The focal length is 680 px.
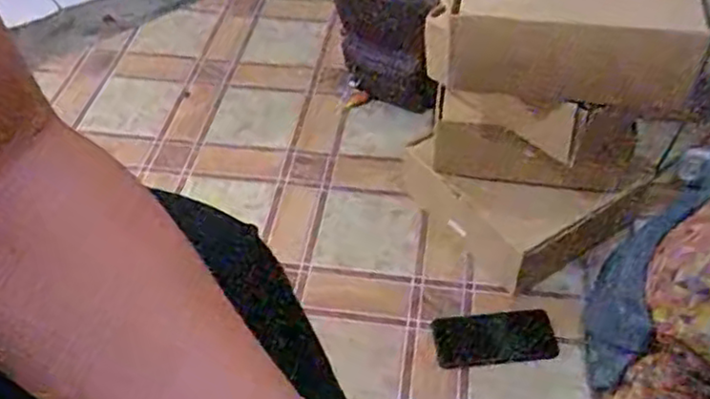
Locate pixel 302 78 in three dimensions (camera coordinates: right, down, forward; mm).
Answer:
(-106, -246, 1388)

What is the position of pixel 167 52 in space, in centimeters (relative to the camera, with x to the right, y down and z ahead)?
(-39.2, -30.8, 142.7)

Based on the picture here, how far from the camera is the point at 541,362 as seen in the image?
88.0 cm

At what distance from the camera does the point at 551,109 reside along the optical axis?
842 millimetres

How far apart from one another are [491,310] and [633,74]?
0.361 m

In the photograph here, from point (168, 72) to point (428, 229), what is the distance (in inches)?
27.36

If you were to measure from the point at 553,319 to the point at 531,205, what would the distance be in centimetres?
16.6

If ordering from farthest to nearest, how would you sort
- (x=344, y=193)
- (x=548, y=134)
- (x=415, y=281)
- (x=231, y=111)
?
(x=231, y=111) > (x=344, y=193) > (x=415, y=281) > (x=548, y=134)

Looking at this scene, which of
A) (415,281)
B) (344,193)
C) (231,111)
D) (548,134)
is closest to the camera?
(548,134)

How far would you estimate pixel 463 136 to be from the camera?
970 millimetres

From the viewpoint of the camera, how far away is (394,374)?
34.92 inches

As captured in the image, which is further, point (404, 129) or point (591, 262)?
point (404, 129)

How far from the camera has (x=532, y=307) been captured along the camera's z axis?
928mm

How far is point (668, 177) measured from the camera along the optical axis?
3.469ft

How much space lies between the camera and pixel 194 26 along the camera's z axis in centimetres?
147.5

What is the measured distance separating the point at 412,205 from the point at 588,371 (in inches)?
14.64

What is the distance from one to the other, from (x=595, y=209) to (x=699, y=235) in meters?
0.253

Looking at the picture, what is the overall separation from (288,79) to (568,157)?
2.242ft

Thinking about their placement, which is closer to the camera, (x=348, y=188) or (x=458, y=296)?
(x=458, y=296)

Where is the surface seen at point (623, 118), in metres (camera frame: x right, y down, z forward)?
(0.316, -0.095, 0.803)

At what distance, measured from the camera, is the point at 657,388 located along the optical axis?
76.7 centimetres

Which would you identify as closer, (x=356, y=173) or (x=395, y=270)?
(x=395, y=270)

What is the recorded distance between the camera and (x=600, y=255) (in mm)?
935
